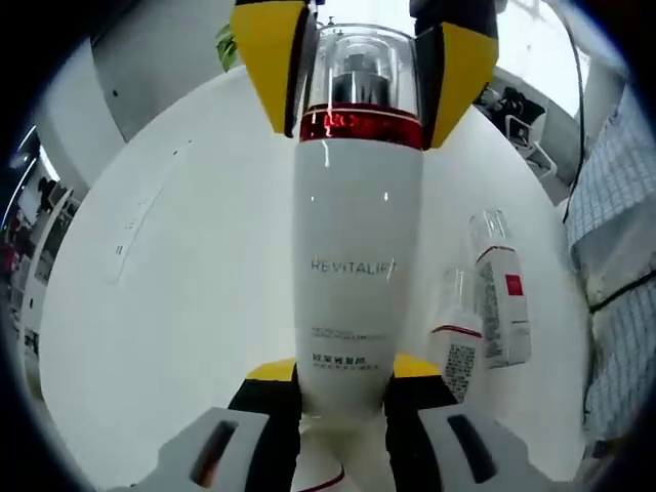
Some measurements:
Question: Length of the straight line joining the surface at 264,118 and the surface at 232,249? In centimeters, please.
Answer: About 26.9 cm

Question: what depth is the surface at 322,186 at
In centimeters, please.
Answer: About 5.0 cm

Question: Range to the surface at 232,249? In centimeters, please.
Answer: About 16.7 cm

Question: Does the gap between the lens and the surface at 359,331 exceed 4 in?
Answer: No

